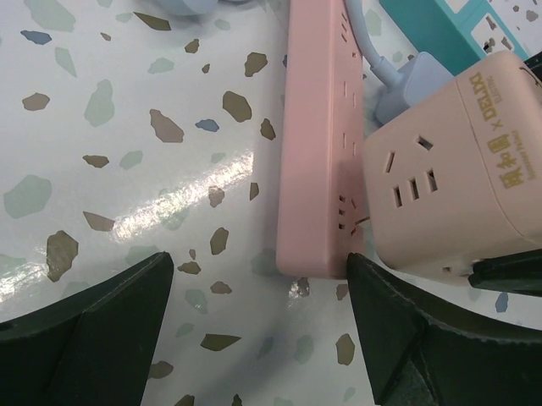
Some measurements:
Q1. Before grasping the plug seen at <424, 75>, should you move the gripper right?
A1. yes

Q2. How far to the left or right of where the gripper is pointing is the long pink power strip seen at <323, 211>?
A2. right by 1 in

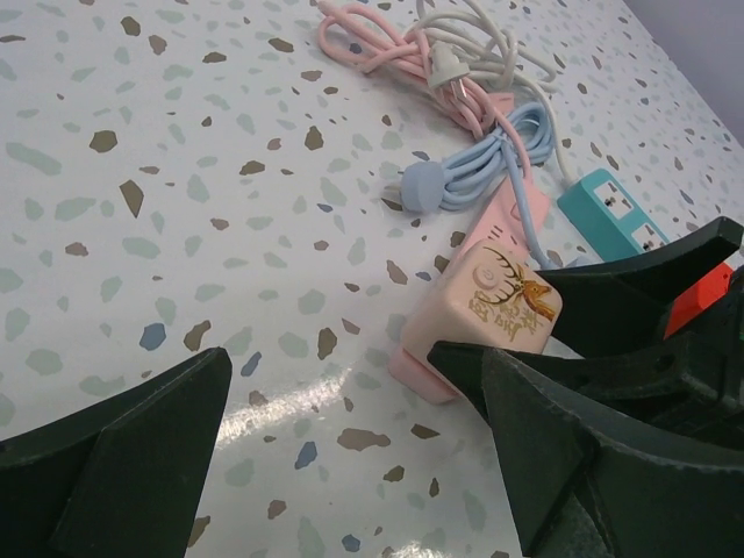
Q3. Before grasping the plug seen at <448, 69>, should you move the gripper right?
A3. yes

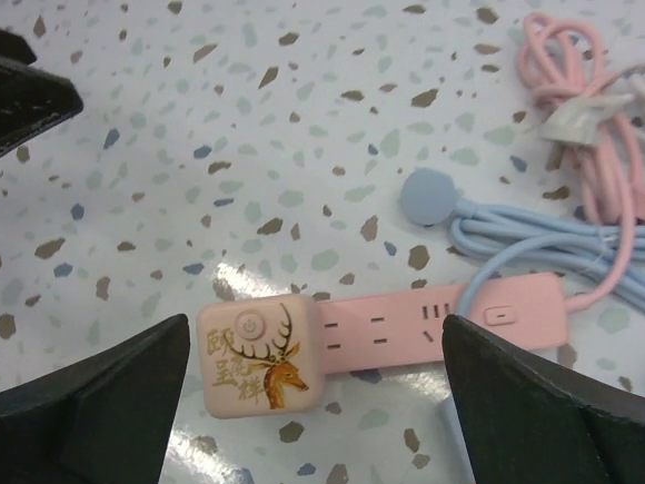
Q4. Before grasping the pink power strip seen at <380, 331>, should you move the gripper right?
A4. yes

